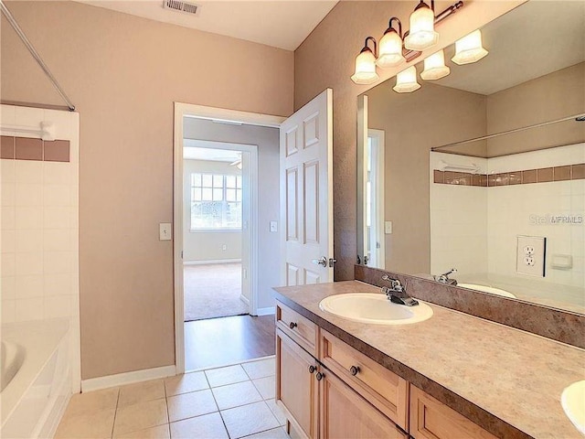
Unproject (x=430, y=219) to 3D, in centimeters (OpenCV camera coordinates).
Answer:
(69, 0, 165)

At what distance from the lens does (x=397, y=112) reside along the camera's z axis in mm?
1833

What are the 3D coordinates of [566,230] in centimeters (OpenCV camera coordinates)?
(90, 4, 108)

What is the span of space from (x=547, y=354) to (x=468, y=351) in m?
0.22

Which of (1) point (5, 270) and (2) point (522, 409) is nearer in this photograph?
(2) point (522, 409)

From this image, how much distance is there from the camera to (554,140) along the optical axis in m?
1.12

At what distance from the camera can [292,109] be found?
2.95 m

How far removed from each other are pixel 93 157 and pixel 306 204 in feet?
4.94

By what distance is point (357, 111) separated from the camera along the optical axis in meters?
2.08

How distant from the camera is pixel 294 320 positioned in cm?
159

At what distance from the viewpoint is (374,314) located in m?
1.61

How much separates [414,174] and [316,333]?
96 cm

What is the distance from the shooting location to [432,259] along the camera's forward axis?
5.27ft

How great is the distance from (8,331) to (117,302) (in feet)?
1.96

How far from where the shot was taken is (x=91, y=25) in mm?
2281

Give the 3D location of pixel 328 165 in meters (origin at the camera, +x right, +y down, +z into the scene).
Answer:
(0.22, -0.33, 2.02)

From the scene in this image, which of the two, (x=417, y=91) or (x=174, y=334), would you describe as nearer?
(x=417, y=91)

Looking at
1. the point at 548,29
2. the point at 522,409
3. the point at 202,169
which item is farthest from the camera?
the point at 202,169

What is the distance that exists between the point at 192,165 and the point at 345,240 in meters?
6.26

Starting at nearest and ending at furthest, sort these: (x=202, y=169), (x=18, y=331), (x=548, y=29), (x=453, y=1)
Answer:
(x=548, y=29) < (x=453, y=1) < (x=18, y=331) < (x=202, y=169)

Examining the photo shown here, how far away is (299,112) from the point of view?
240 centimetres

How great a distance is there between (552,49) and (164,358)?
282cm

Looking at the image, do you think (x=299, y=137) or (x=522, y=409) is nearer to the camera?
(x=522, y=409)
